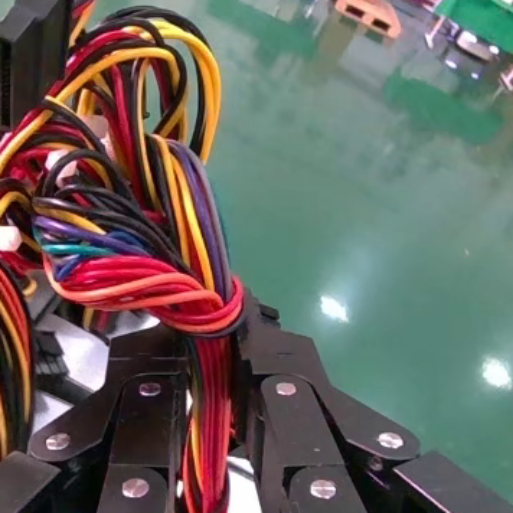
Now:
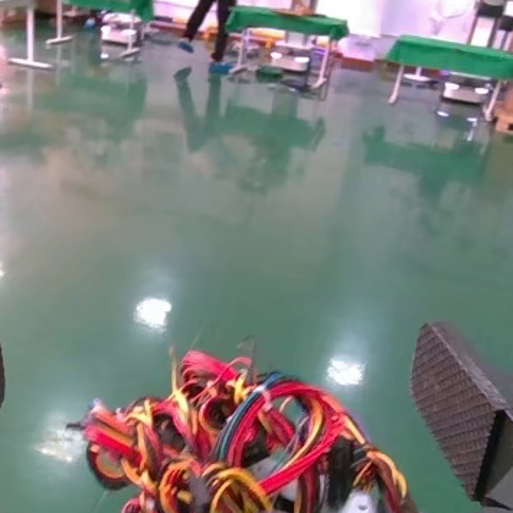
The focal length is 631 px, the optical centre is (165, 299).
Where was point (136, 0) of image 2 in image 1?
out of view
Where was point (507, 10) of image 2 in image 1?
out of view
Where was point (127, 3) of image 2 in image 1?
out of view
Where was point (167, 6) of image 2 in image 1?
out of view
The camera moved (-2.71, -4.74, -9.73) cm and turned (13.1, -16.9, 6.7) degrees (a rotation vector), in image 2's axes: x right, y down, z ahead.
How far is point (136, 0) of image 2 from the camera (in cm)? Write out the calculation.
In image 1: out of view, so can't triangulate
Estimated depth ≈ 514.4 cm
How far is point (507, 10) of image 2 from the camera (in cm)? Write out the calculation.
In image 1: out of view, so can't triangulate
Estimated depth ≈ 442.8 cm
